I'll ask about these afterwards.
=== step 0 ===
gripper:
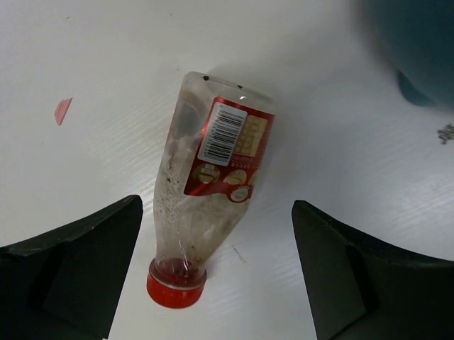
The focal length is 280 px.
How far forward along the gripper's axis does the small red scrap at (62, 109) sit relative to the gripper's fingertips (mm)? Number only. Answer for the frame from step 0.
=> 83
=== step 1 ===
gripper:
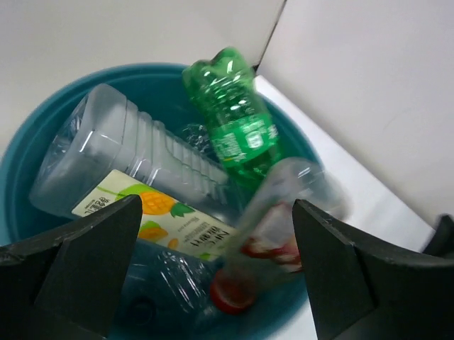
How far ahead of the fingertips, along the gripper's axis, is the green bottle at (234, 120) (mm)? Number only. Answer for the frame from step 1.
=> 103
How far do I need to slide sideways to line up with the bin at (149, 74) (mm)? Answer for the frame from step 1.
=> left by 70
